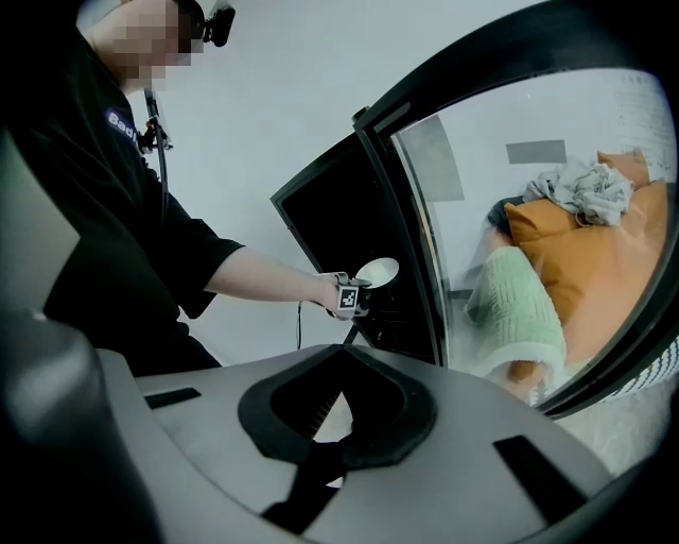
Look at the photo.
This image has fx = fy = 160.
- range to point x=228, y=183: 61.5 cm
- point x=279, y=238 or the plate near x=379, y=271 in front: the plate near x=379, y=271
- point x=432, y=186 observed depth: 18.6 cm
- nearer item, point x=286, y=285 vs point x=273, y=308: point x=286, y=285
- point x=383, y=320 camera depth: 73.8 cm
- Euclidean distance the plate near x=379, y=271 to point x=273, y=308: 55.2 cm
- point x=421, y=143 range from camera: 15.3 cm
